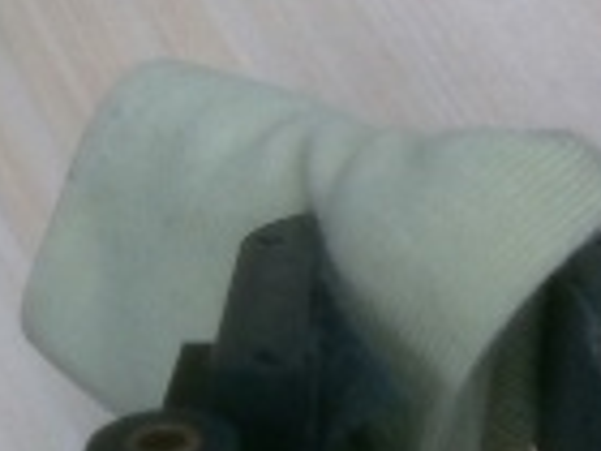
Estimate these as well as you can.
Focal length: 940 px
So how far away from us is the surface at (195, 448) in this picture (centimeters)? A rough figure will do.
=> 7 centimeters.
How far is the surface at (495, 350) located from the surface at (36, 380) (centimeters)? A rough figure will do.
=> 13 centimeters.
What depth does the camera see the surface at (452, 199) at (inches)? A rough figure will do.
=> 4 inches.
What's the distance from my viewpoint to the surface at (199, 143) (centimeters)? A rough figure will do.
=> 11 centimeters.
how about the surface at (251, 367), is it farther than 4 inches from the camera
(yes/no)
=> No.
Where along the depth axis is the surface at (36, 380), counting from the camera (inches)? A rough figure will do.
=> 8 inches.
